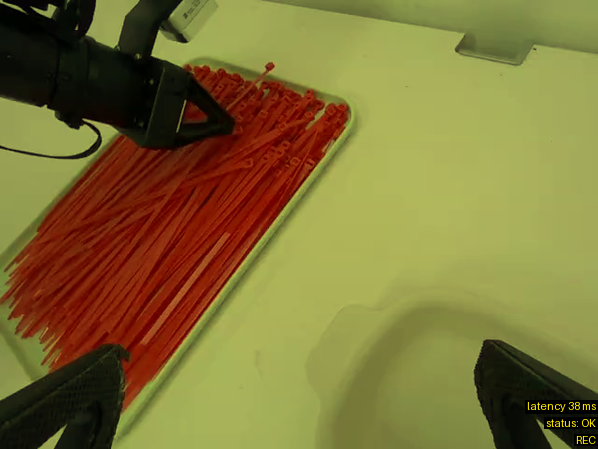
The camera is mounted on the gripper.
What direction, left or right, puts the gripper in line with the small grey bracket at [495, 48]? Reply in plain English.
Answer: Relative to the gripper, the small grey bracket at [495, 48] is on the right.
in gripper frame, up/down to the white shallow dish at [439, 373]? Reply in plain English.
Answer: The up/down move of the end effector in its own frame that lines it up with the white shallow dish at [439, 373] is 117 mm down.
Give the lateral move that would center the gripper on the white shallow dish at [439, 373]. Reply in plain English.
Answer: The lateral shift required before the jaws line up with the white shallow dish at [439, 373] is 90 mm right.
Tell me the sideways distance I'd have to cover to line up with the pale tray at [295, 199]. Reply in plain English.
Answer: The side-to-side move that centers the gripper on the pale tray at [295, 199] is 6 mm left.
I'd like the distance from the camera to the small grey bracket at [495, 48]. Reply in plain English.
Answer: The range from the camera to the small grey bracket at [495, 48] is 365 mm.
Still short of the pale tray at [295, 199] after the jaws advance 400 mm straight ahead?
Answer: no
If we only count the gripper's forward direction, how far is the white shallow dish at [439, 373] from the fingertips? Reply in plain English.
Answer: Counting only the direction the gripper points, the white shallow dish at [439, 373] is ahead of the jaw tips by 103 mm.
